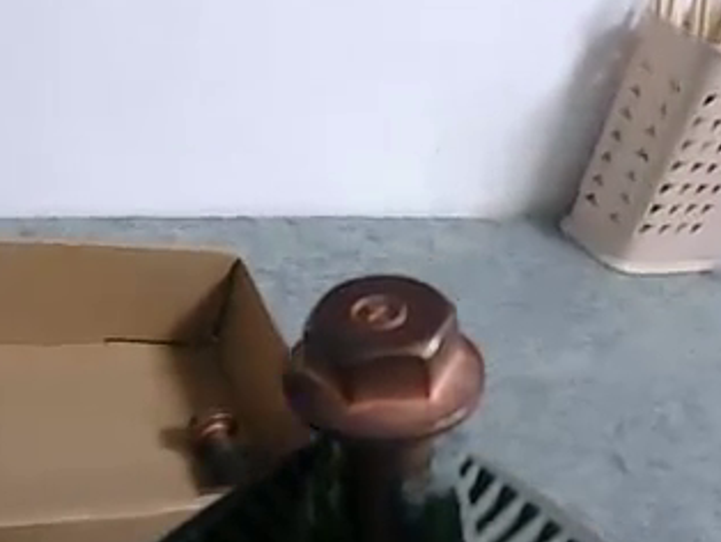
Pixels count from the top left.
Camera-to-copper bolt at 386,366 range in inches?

4.4 in

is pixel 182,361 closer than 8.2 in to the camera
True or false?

false

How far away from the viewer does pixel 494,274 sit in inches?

25.8 in

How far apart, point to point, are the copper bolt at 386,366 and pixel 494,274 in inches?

21.6 in

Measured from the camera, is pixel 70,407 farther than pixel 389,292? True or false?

true

